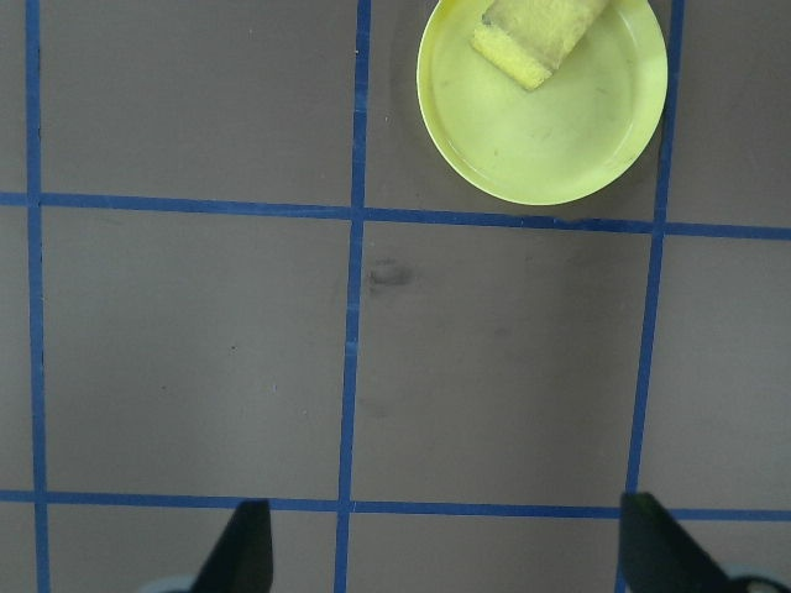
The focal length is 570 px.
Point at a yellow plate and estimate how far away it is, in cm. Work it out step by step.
Pixel: (550, 145)
Opposite edges: (419, 102), (663, 102)
Size in pixels = 663 − 419 = 244 px
Real size ≈ 18.1 cm
Distance from the camera = focal length × real size / size in pixels = 570 × 18.1 / 244 = 42.3 cm
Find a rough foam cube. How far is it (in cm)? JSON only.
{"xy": [525, 37], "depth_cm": 37.0}
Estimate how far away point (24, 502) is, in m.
0.458
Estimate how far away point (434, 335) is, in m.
0.453
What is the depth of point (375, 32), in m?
0.425
